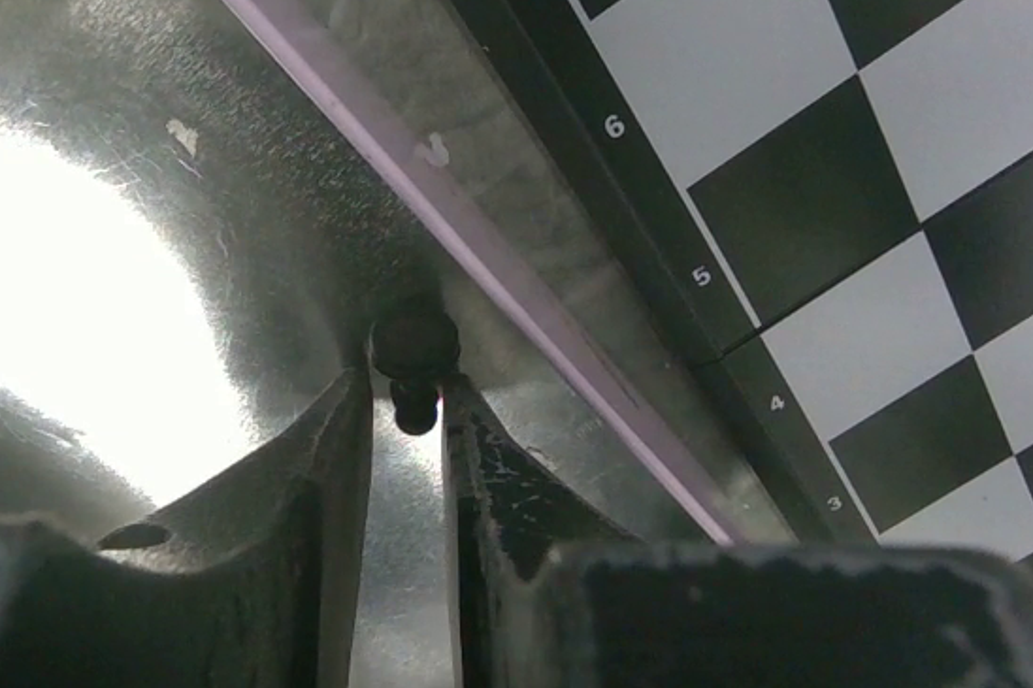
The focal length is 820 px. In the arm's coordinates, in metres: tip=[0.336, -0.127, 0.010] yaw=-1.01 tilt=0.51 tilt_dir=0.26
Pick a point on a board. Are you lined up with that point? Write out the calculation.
Board: pixel (871, 66)
Going straight down, the gripper lands at: (405, 385)
Error right in the picture ≈ 0.072 m
Error up in the picture ≈ 0.058 m
Picture right, in the arm's axes = (cos(yaw), sin(yaw)) = (cos(-1.01), sin(-1.01)) = (0.532, -0.847)
Picture up, in the arm's axes = (-sin(yaw), cos(yaw)) = (0.847, 0.532)
Move = error right × picture right + error up × picture up = 0.072 × (0.532, -0.847) + 0.058 × (0.847, 0.532) = (0.087, -0.030) m
New position = tip + move = (0.336, -0.127) + (0.087, -0.030) = (0.423, -0.157) m
Length of the move = √(0.087² + (-0.030)²) = 0.092 m
Lined up (within 0.02 m)? 0.092 ≥ 0.02, so no
